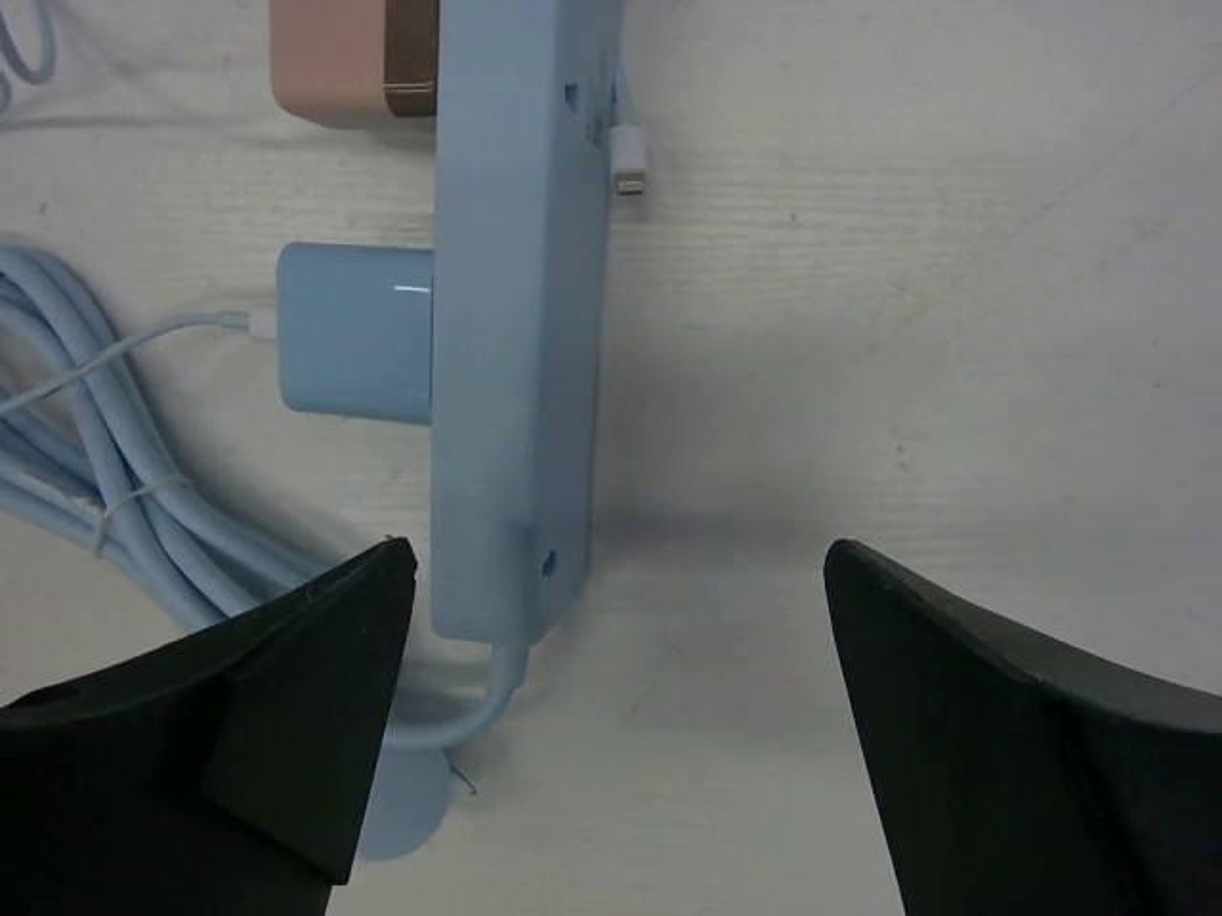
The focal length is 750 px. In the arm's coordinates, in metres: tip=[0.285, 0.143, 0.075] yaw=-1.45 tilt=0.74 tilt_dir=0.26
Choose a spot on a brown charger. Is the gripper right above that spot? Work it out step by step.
Brown charger: at (354, 62)
Where the gripper would land: (651, 500)
Gap right in the picture ≈ -0.062 m
Gap up in the picture ≈ 0.105 m
Picture right, in the arm's axes = (cos(yaw), sin(yaw)) = (cos(-1.45), sin(-1.45)) = (0.121, -0.993)
Picture up, in the arm's axes = (-sin(yaw), cos(yaw)) = (0.993, 0.121)
Move = gap right · picture right + gap up · picture up = -0.062 · (0.121, -0.993) + 0.105 · (0.993, 0.121) = (0.097, 0.074) m
New position = tip + move = (0.285, 0.143) + (0.097, 0.074) = (0.382, 0.217) m
Length of the move = √(0.097² + 0.074²) = 0.122 m
Lined up (within 0.02 m)? 0.122 ≥ 0.02, so no
